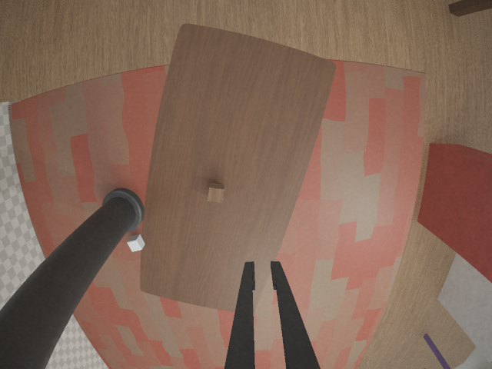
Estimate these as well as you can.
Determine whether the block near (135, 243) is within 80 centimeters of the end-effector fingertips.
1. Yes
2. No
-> 1
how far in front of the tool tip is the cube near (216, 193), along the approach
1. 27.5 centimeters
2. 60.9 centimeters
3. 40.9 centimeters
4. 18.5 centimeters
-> 1
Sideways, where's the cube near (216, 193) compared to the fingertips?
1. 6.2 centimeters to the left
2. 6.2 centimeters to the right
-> 1
